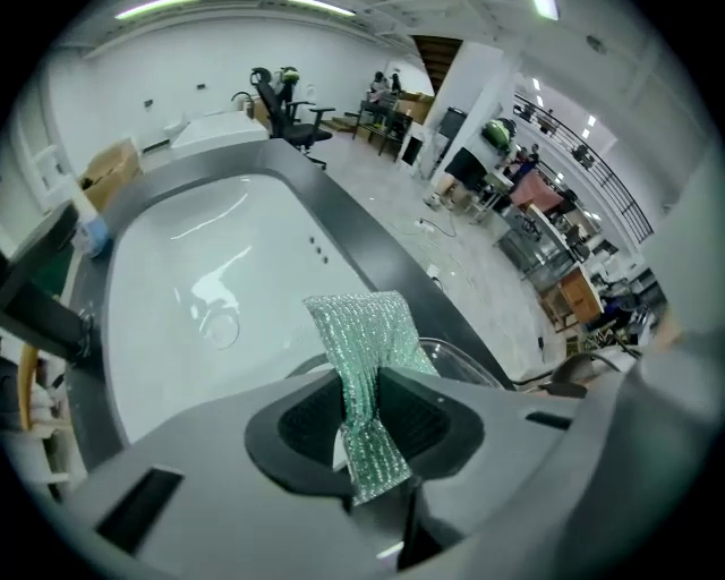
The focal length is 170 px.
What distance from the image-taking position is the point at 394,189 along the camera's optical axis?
216.3 centimetres

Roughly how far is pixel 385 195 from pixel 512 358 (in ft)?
7.735

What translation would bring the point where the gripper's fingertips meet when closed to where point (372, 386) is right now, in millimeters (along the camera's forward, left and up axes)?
(-19, 1, -5)

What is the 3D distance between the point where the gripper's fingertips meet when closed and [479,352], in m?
0.168

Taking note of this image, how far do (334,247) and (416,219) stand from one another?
1999mm

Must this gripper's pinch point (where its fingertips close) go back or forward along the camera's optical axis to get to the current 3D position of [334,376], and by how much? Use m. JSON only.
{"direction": "back", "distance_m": 0.024}

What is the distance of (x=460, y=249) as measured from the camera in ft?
6.181

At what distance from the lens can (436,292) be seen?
0.216 metres

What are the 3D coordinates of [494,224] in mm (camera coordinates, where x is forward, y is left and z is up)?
(2477, -2376, 1100)

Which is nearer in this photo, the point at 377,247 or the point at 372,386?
the point at 372,386

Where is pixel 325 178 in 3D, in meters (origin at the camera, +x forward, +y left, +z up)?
(0.288, 0.065, 0.205)

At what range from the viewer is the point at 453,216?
2.263 meters

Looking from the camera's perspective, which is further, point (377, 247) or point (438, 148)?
point (438, 148)

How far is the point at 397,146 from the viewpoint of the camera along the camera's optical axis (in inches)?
114.80

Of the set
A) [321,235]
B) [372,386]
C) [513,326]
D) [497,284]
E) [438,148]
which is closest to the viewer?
[372,386]

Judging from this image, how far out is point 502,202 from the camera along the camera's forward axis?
2.093 metres

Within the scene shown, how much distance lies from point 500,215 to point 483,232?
455 mm

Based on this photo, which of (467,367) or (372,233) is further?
(372,233)

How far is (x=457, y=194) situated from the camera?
83.15 inches

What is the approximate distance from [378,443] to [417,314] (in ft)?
0.450

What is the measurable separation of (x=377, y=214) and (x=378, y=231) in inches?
66.05

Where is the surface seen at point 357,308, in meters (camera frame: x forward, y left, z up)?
(0.107, 0.002, -0.014)

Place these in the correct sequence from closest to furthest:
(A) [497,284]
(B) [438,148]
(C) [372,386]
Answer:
(C) [372,386], (A) [497,284], (B) [438,148]

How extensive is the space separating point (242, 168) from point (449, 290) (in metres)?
1.655

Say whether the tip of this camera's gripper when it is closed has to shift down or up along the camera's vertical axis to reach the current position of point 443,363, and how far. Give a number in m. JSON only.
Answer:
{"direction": "down", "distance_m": 0.023}

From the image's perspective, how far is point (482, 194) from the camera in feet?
7.136

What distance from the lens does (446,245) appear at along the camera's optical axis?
184.4 centimetres
